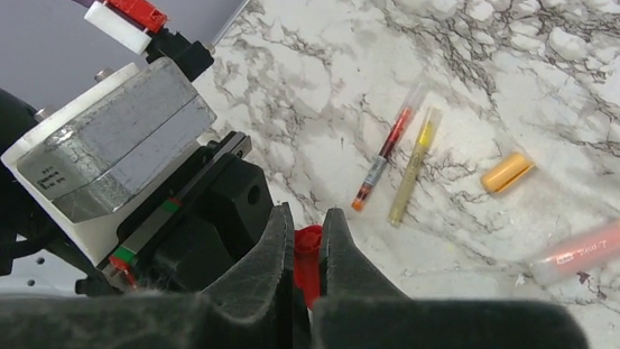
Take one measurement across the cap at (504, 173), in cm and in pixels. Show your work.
Real span ≈ 4.3 cm
Opposite edges: (484, 189), (526, 157)
Span in the image = √((526 − 484)² + (189 − 157)²) = 53 px
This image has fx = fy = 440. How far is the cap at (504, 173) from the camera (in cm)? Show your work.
Distance from the camera = focal length × real span / span in the image = 440 × 4.3 / 53 = 35.7 cm
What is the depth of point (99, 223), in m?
0.14
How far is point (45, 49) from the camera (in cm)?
52.6
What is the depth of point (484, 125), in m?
0.41
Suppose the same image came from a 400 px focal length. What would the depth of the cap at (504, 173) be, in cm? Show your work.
Distance from the camera = focal length × real span / span in the image = 400 × 4.3 / 53 = 32.5 cm
